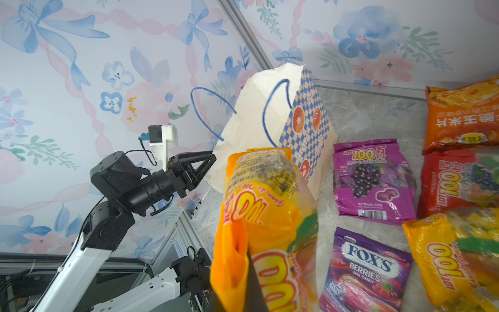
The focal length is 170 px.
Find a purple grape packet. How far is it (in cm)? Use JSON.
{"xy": [375, 181], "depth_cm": 38.1}
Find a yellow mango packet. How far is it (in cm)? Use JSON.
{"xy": [257, 206], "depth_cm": 8.9}
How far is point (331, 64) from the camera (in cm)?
57.9
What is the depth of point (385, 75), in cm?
49.1
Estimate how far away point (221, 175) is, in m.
0.425
